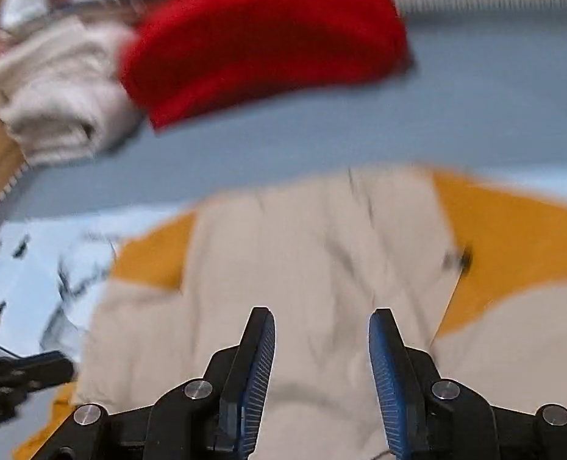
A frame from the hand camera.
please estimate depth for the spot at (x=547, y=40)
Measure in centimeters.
Close to 57.8 cm.
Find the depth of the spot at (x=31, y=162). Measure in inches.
Close to 39.2 in.
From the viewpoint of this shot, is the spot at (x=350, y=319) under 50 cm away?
Yes.
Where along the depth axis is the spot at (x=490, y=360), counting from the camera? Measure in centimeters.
I'd estimate 25.9 cm.
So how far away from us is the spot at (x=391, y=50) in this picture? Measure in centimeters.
Estimated at 55.7 cm.
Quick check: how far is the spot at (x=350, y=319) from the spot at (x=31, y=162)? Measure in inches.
Somewhere around 44.7 in.
